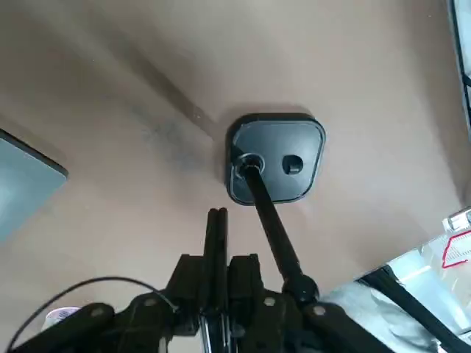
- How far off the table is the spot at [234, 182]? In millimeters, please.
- roughly 18 millimetres
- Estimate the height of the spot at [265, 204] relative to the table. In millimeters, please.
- roughly 93 millimetres
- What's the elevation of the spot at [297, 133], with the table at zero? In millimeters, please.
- roughly 17 millimetres
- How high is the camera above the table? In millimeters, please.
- roughly 300 millimetres
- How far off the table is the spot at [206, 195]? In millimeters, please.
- roughly 0 millimetres
